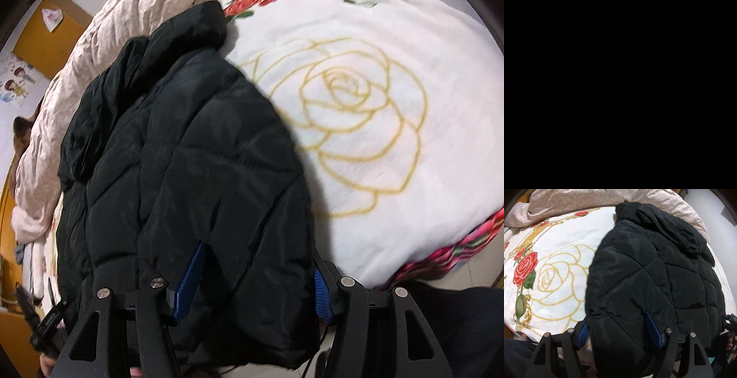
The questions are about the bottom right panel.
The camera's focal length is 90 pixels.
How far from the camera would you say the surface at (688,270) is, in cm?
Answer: approx. 15.5 cm
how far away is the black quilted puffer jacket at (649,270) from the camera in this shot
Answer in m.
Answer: approx. 0.123 m
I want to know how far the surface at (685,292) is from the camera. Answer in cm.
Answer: approx. 13.5 cm
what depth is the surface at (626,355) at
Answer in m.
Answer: approx. 0.074 m
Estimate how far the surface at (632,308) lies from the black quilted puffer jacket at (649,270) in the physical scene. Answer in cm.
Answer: approx. 6.1 cm
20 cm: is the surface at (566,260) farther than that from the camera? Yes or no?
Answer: no
